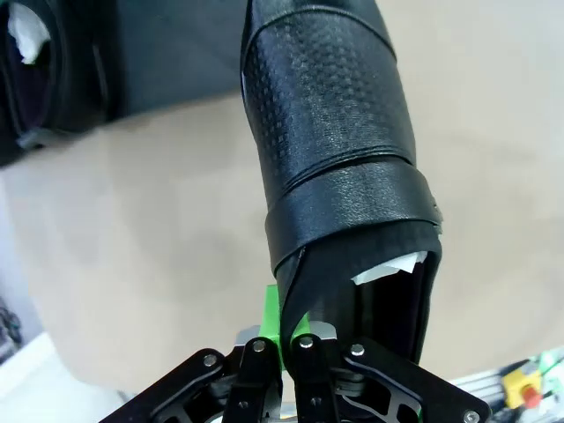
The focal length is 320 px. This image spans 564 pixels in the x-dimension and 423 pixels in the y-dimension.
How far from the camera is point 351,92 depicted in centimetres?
11.3

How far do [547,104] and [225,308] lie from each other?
445mm

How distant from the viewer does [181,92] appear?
240mm

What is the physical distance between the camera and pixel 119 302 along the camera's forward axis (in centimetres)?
37.2

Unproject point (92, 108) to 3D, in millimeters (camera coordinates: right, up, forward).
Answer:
(-166, 94, 234)

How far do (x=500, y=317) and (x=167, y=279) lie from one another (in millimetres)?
408

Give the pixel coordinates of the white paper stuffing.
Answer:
(392, 267)

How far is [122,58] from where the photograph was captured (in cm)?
22.8

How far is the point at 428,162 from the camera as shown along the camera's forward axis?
292mm

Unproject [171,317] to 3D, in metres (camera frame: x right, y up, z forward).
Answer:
(-0.138, -0.125, 0.366)

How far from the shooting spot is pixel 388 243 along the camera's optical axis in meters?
0.100

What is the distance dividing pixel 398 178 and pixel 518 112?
0.930 feet

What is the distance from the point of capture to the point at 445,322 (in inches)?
12.89

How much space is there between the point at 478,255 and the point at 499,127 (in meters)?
0.140

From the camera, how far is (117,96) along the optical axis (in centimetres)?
24.3

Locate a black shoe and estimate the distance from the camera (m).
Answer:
(339, 150), 0.110 m

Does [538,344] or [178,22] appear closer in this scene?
[178,22]

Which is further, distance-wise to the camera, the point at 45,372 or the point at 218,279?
the point at 45,372

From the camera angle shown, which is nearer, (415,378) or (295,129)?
(415,378)
